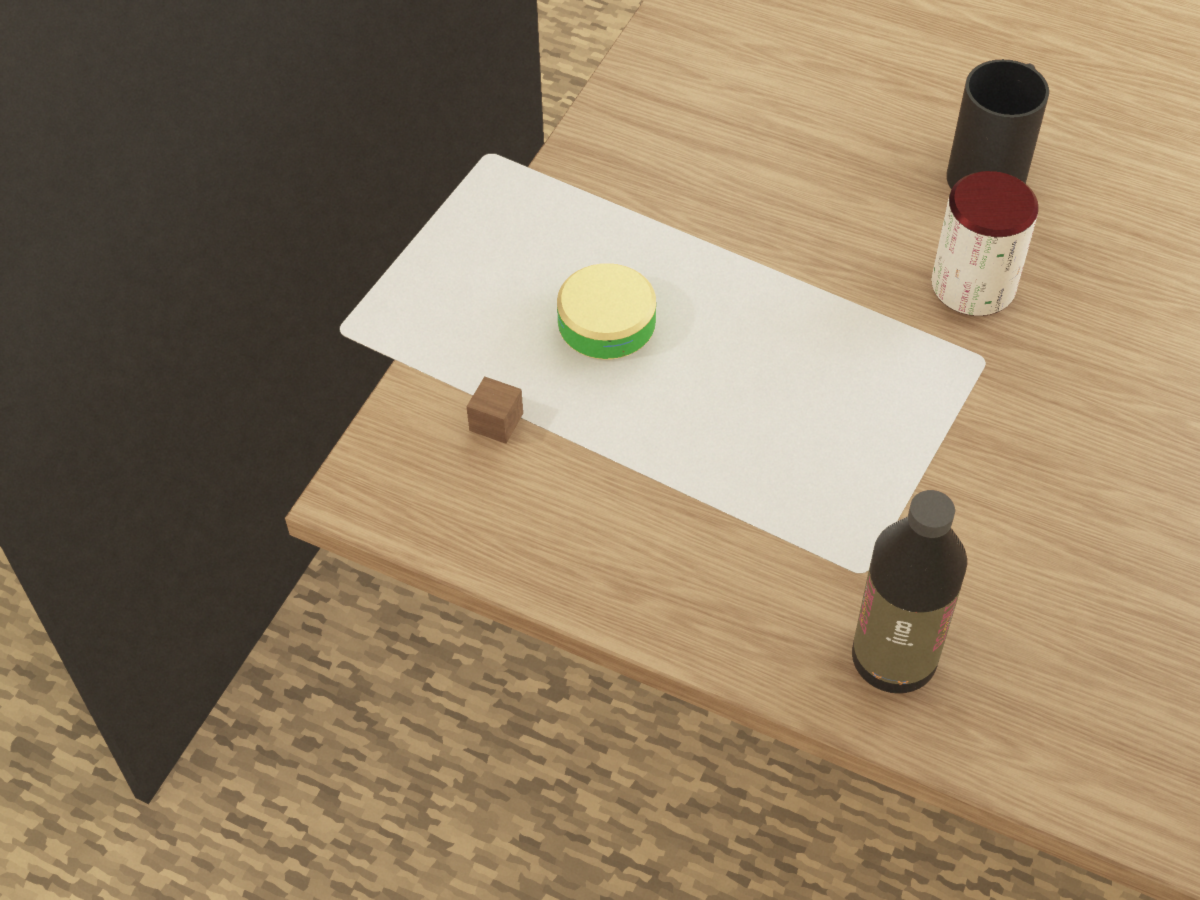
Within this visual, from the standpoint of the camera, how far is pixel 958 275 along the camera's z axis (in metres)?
1.511

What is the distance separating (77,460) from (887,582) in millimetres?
924

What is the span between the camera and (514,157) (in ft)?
8.547

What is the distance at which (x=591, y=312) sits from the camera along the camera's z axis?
150.8cm

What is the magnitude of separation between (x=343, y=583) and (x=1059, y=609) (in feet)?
4.141

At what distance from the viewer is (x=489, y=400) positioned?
4.777 feet

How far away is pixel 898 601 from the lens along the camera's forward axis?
1.234 m

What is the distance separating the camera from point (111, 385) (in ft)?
5.915

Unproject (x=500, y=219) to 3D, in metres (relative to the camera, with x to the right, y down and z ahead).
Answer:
(-0.090, -0.210, 1.617)

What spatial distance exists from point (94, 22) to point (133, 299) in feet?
1.036

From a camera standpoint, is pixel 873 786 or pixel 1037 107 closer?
pixel 1037 107

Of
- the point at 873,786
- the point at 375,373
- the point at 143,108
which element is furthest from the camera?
the point at 375,373

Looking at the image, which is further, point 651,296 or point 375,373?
point 375,373

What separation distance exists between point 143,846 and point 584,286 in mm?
1081

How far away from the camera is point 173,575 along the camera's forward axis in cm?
207.8

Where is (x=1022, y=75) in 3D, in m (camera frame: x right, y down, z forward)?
(0.374, -0.331, 1.574)

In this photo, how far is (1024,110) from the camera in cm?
159.9

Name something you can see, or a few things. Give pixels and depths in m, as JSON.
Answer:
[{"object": "block", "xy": [495, 409], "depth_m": 1.451}]
